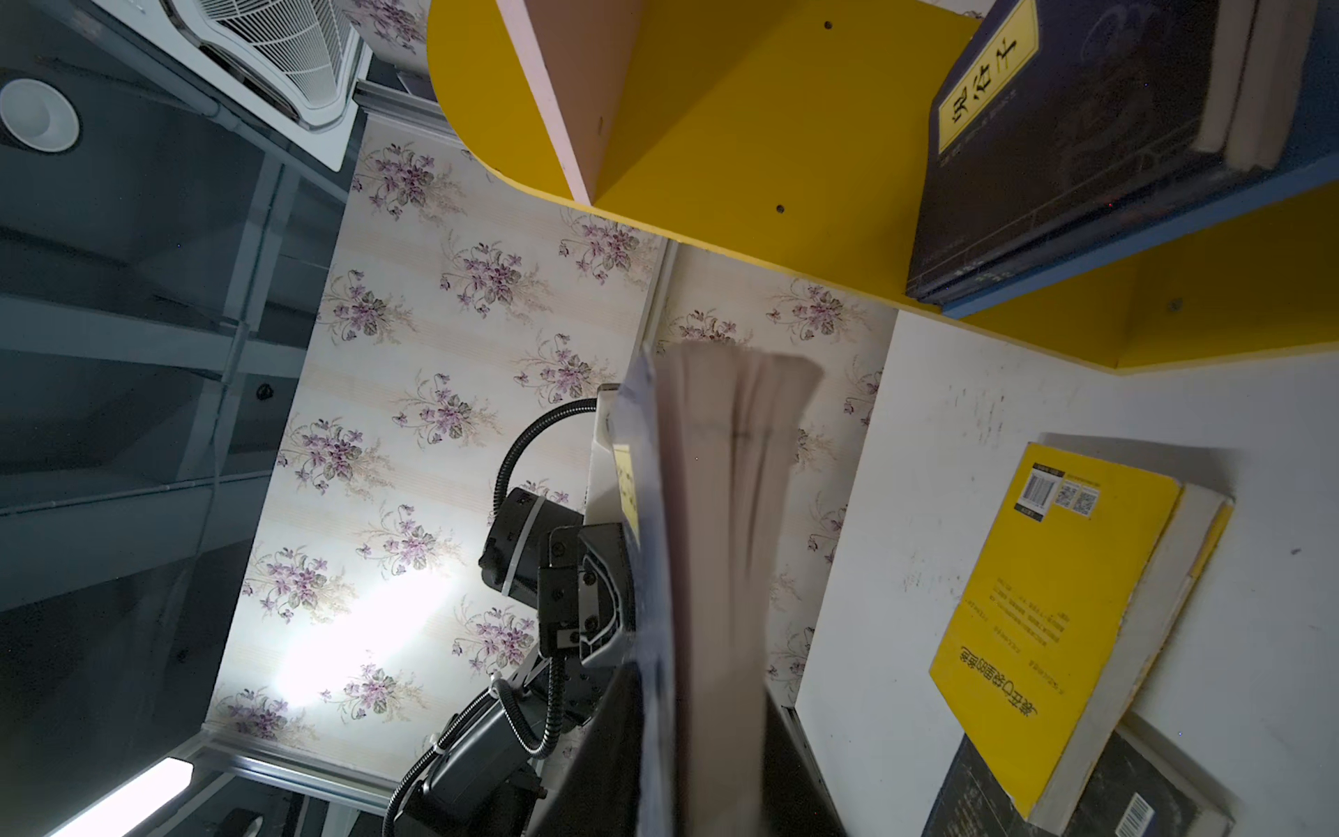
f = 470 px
Determine the length of the book seen at <1104, 533>. Answer in millimeters. Roughly is fine. Digits only.
Answer:
210
Tell me the distance from the viewpoint to the book seen at <1104, 533>. Answer in millimeters. Roughly is fine. Digits only.
Answer:
298
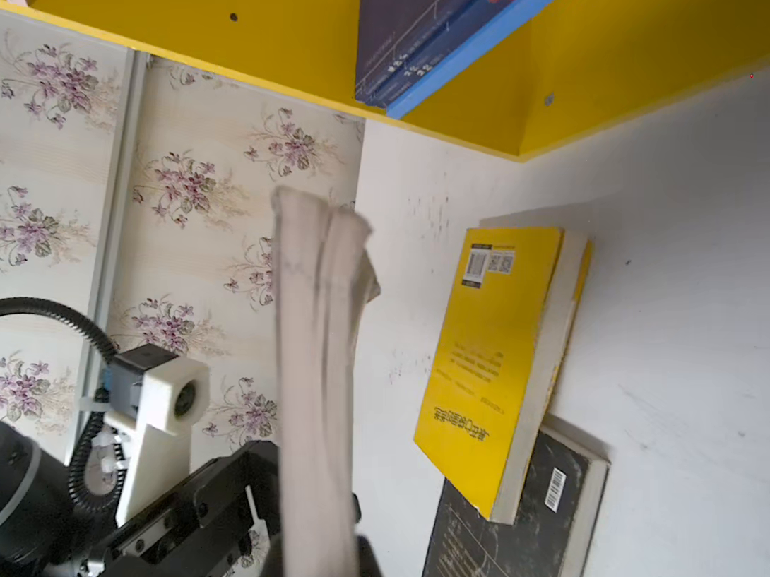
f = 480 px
Determine the length of the yellow book seen at <524, 267>. Answer in millimeters. Roughly is fine. Digits only.
Answer:
209
Tell me the distance from the viewpoint to the yellow book seen at <524, 267>. Answer in millimeters. Roughly is fine. Digits only.
Answer:
379
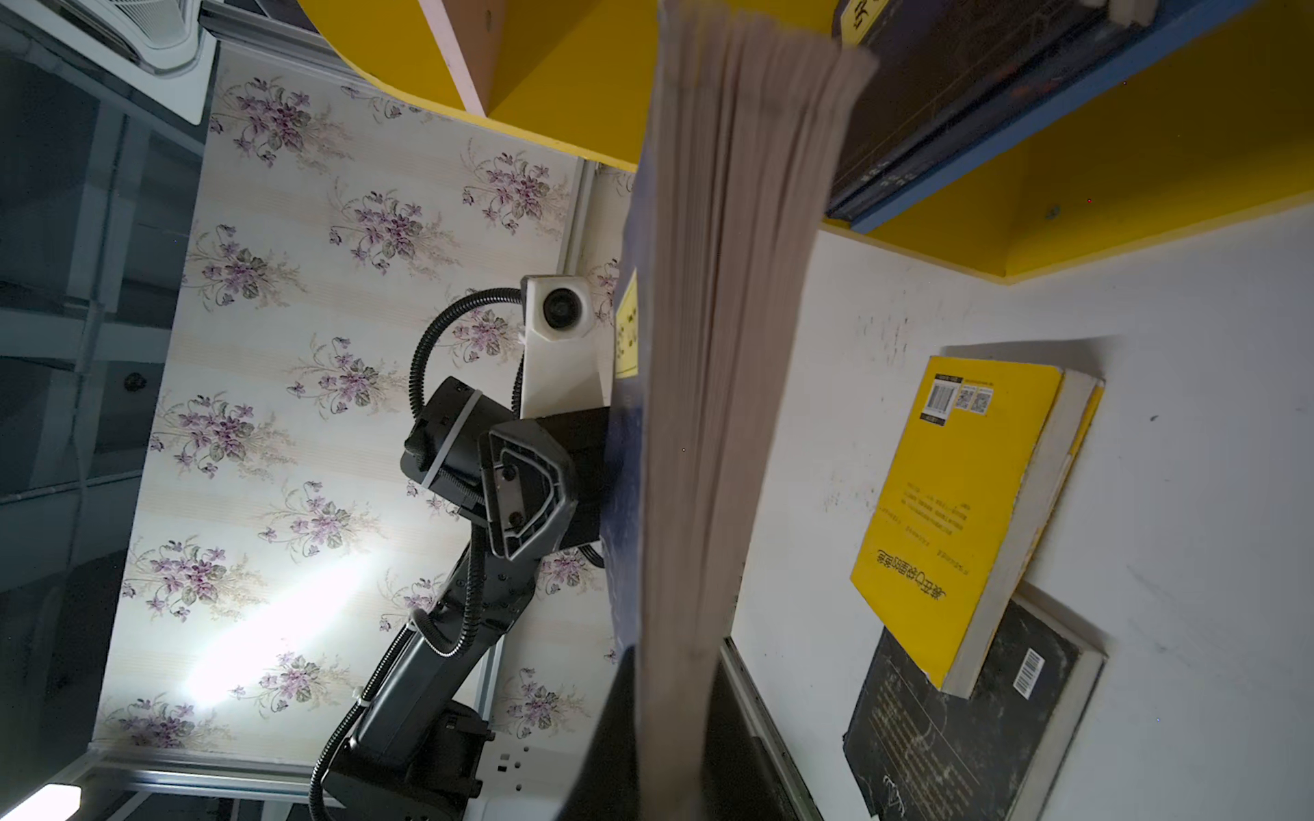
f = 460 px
Tell me the distance from the viewpoint to the yellow book seen at <1001, 417>. Answer in millimeters. Roughly is fine. Digits only.
Answer:
319
